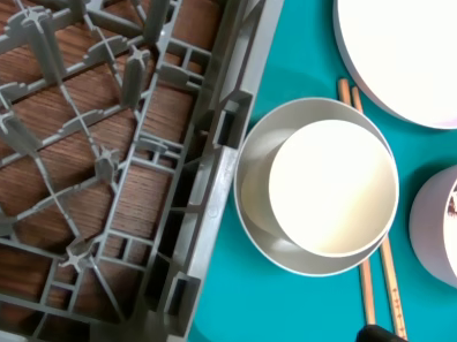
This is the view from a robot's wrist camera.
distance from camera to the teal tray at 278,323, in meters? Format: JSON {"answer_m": 0.292}
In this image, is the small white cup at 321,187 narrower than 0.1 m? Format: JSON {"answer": true}
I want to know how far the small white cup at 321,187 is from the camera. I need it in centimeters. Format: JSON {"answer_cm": 20.8}
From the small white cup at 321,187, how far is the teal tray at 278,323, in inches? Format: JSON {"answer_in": 5.2}
